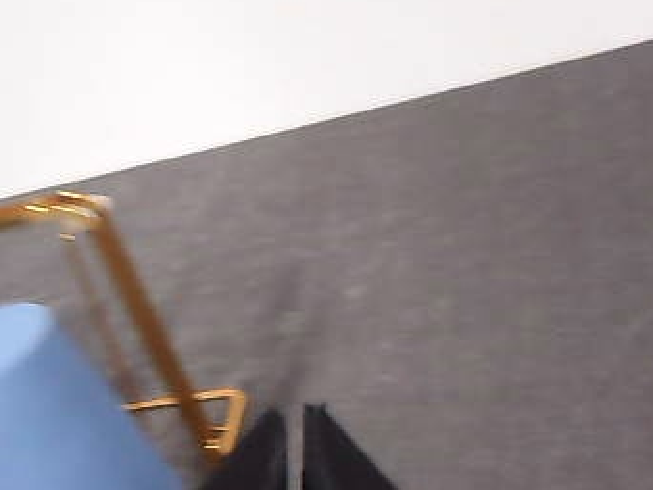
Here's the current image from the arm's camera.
Quick one: the rack near column 139, row 294 or the surface at column 438, row 316, which is farther out from the camera? Answer: the surface at column 438, row 316
closest to cam between the surface at column 584, row 312 and the surface at column 436, row 145? Answer: the surface at column 584, row 312
When you look at this photo, can you tell me which of the two, the surface at column 615, row 225 or the surface at column 436, row 196, is positioned farther away from the camera that took it? Answer: the surface at column 436, row 196
